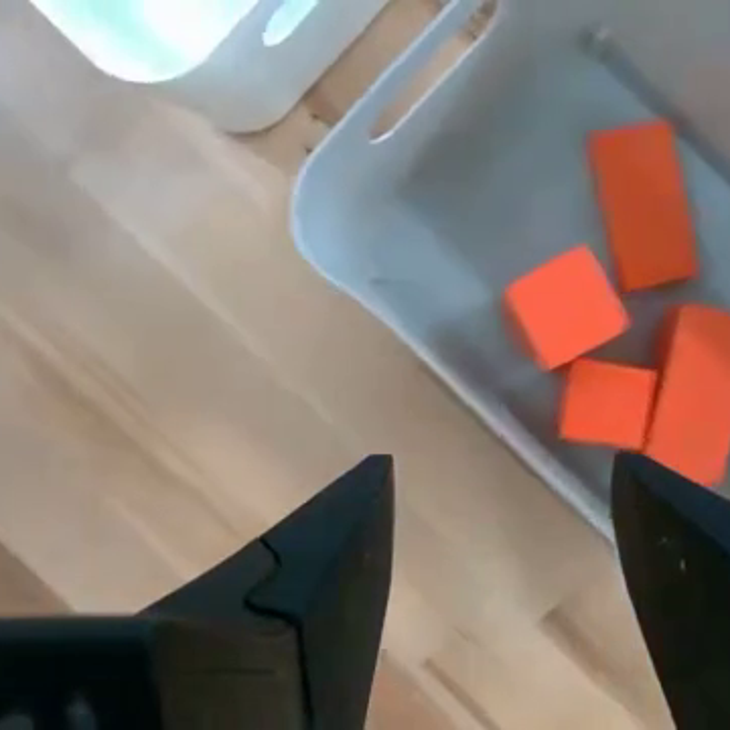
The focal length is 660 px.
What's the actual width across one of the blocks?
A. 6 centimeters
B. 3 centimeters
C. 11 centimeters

B. 3 centimeters

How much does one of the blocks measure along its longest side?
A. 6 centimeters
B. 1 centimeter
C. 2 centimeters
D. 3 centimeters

A. 6 centimeters

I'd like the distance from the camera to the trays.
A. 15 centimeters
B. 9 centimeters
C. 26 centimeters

C. 26 centimeters

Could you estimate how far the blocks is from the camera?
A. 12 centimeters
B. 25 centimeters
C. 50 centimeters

B. 25 centimeters

